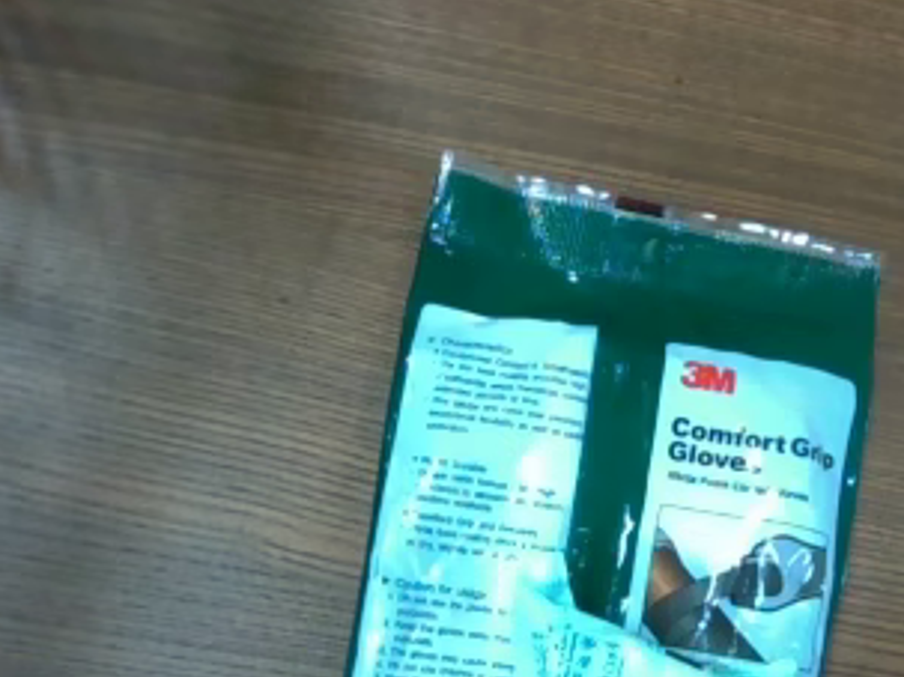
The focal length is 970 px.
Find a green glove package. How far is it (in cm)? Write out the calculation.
Position in the image: (616, 499)
Opposite edges: (370, 554), (826, 632)
Apparent size = sqrt((826 - 370)**2 + (632 - 554)**2) = 463 px
Actual size ~ 12.6 cm
Depth = focal length * actual size / apparent size = 970 * 12.6 / 463 = 26.4 cm
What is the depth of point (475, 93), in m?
0.296
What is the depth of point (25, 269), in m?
0.269
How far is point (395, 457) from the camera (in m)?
0.264
